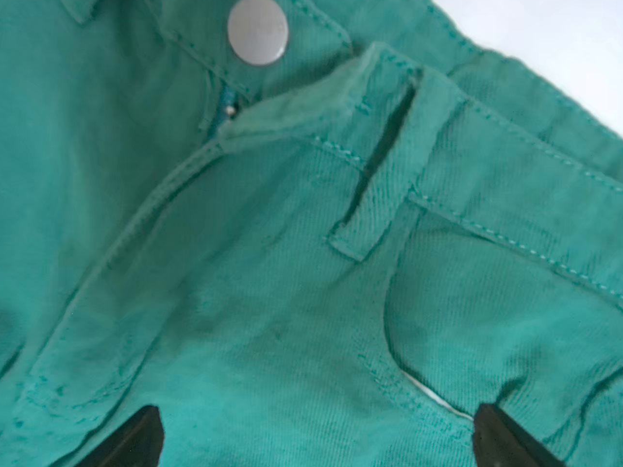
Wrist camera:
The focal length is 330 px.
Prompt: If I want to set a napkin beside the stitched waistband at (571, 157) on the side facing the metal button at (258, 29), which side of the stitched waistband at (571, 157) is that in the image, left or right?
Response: left

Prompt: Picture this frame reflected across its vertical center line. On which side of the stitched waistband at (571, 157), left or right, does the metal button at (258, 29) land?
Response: right

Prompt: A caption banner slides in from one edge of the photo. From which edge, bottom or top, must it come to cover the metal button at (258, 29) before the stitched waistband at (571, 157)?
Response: top

